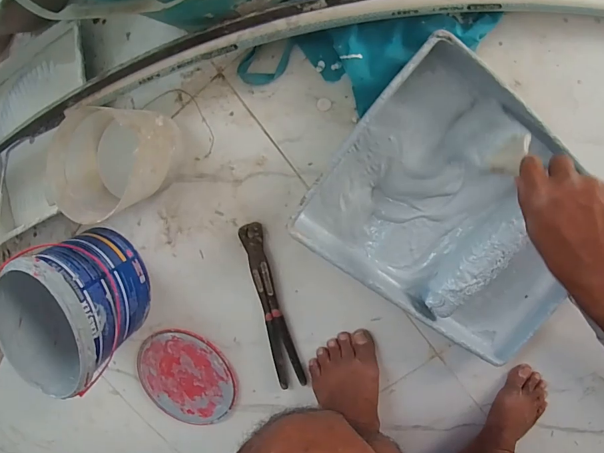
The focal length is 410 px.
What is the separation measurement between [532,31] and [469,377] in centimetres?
50.9

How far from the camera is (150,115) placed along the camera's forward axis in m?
0.470

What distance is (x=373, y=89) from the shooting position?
47.2cm

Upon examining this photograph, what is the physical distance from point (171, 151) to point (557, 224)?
424 mm

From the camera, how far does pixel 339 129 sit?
0.509 metres

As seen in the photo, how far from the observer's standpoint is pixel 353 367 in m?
0.546

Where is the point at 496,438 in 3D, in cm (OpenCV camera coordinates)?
(27.9, 31.3, 49.9)

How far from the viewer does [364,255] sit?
511 millimetres

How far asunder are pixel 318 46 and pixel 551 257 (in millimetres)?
373

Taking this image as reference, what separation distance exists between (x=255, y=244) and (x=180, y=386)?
0.911 feet

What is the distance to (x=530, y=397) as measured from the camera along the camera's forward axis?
0.519m

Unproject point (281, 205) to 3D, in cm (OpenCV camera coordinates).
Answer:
(-2.7, -2.8, 54.1)

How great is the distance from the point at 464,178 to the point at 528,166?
161mm

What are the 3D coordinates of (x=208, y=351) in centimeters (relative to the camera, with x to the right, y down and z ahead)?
(-14.8, 18.0, 59.3)

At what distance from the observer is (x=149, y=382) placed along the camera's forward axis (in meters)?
0.625

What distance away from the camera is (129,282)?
0.538m

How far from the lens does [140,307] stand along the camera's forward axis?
565 millimetres

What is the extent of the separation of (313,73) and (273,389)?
456mm
